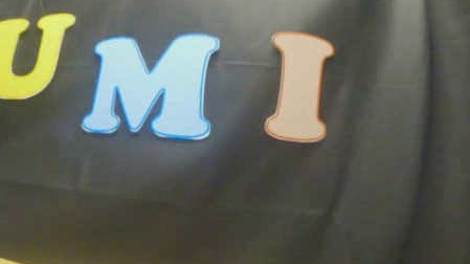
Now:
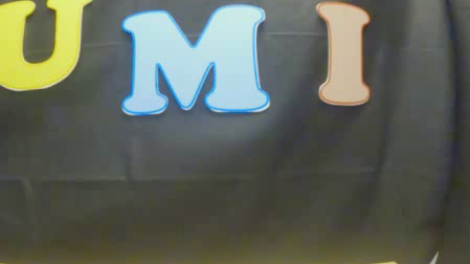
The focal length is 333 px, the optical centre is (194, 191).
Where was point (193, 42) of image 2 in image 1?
[150, 68]
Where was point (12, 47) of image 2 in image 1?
[4, 59]
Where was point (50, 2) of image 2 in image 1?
[40, 22]
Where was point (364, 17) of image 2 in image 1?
[328, 49]
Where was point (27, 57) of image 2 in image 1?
[14, 69]
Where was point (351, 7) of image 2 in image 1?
[312, 38]
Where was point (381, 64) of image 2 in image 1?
[344, 101]
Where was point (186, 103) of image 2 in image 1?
[135, 125]
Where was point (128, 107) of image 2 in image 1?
[86, 124]
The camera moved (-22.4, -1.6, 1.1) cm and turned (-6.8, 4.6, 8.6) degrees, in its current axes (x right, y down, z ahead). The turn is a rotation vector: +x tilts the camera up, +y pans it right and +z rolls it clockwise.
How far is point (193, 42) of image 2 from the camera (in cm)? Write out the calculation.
Match in image 1: (150, 68)
Lens distortion: too large to triangulate
Depth ≈ 71.6 cm
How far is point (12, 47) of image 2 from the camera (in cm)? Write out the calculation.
Match in image 1: (4, 59)
Lens distortion: too large to triangulate
Depth ≈ 73.1 cm
